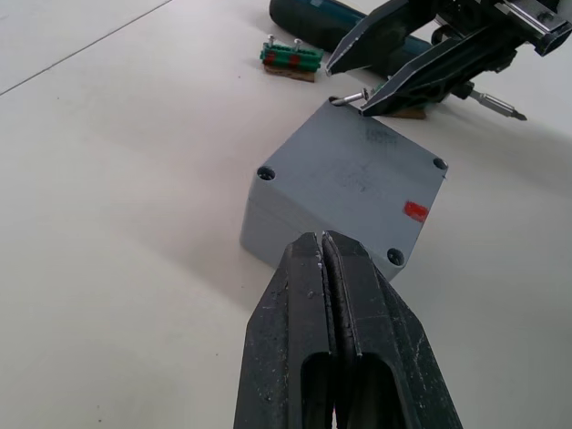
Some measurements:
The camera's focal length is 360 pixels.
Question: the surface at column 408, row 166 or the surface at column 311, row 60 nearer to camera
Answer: surface at column 408, row 166

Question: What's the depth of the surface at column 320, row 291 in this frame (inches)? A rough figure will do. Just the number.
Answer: 3

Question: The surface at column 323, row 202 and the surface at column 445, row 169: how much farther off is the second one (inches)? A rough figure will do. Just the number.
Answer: 1

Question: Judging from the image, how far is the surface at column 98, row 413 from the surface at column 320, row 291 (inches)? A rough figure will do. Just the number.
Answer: 4

